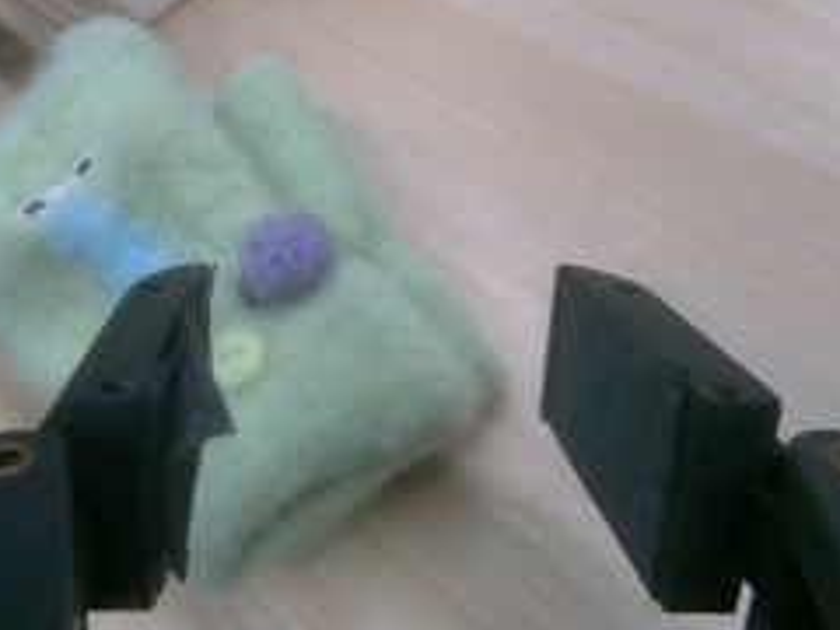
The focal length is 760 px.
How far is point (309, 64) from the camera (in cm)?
21.0
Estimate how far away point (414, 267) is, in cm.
16.2
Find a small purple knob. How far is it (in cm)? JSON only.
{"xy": [288, 243], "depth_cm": 14.3}
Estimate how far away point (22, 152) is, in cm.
14.7
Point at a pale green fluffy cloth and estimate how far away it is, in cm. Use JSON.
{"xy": [124, 176], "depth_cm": 14.6}
